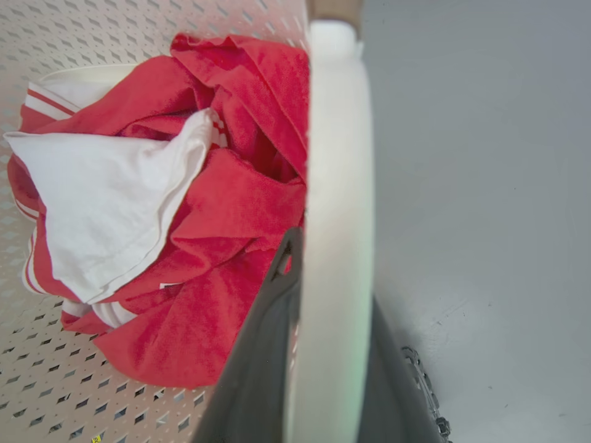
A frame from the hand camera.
Operator: quick q: the surface at column 128, row 128 under 140 mm from the cam?
Robot: No.
Operator: is the surface at column 237, row 273 further away than 300 mm from cam
Robot: No.
Operator: What distance separates the surface at column 136, row 330 from the camera? Use millimeters. No need to be exact.
Robot: Approximately 185 mm.
Operator: What's the distance from my viewpoint to the surface at column 92, row 112? Use millimeters. No need to be exact.
Robot: Approximately 202 mm.
Operator: How far into the scene is the surface at column 232, row 49, counting from the camera? Use millimeters. No need to be exact.
Robot: Approximately 175 mm.
